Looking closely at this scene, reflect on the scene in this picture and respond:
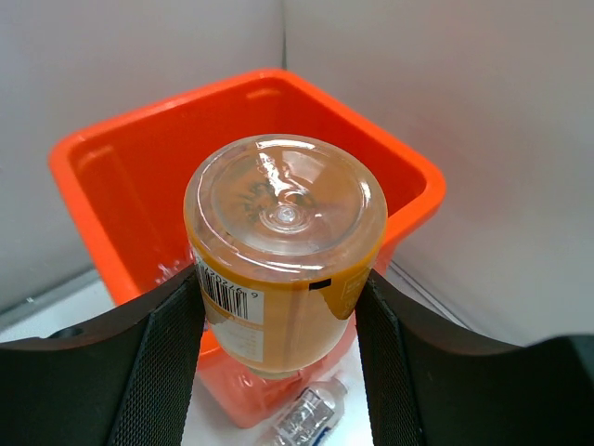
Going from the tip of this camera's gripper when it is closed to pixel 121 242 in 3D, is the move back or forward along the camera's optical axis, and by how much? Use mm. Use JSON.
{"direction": "forward", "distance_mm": 269}

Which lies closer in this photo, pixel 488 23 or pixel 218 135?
pixel 488 23

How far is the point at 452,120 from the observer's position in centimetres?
47.2

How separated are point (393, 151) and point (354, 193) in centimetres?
27.4

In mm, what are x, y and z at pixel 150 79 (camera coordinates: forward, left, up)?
(579, 235, 239)

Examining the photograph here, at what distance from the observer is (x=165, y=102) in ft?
1.351

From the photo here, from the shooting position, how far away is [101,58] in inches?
20.26

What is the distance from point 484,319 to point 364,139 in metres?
0.401

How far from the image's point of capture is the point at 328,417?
0.218 feet

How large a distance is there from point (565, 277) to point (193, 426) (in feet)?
1.711

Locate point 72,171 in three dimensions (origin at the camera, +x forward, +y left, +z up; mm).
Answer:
(340, 212, 54)

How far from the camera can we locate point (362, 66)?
554mm

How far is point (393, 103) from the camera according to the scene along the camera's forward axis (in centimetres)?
53.8

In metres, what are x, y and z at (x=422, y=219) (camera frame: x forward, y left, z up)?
(0.316, -0.109, 0.008)

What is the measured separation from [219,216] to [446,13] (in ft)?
1.434

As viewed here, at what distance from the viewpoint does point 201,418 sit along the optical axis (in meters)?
0.068

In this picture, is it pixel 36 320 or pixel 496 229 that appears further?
pixel 36 320

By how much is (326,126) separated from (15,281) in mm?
653

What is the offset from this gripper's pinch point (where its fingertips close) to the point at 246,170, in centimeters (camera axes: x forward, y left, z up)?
(-3.0, 1.0, 3.6)

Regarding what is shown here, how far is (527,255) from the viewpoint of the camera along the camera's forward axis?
0.479 metres

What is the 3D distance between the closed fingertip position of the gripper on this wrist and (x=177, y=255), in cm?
44.2

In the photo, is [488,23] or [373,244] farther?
[488,23]

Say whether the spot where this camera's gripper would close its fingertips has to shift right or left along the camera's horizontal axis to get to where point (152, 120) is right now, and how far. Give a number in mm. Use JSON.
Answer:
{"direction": "left", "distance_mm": 155}

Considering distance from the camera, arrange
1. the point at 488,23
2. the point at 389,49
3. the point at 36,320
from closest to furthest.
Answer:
the point at 488,23 < the point at 389,49 < the point at 36,320

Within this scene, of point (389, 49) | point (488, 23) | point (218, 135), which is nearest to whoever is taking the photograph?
point (488, 23)

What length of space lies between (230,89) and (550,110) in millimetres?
354

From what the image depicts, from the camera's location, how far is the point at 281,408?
53.1 centimetres
